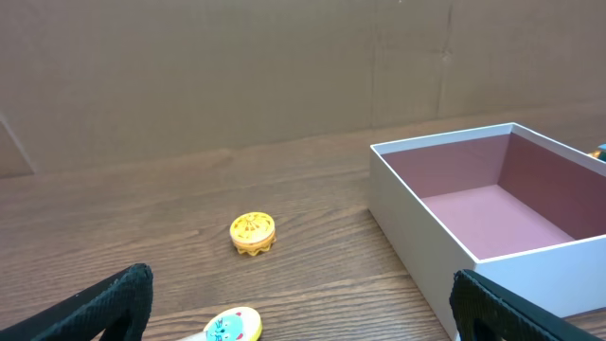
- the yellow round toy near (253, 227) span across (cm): 5
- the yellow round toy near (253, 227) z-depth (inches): 14
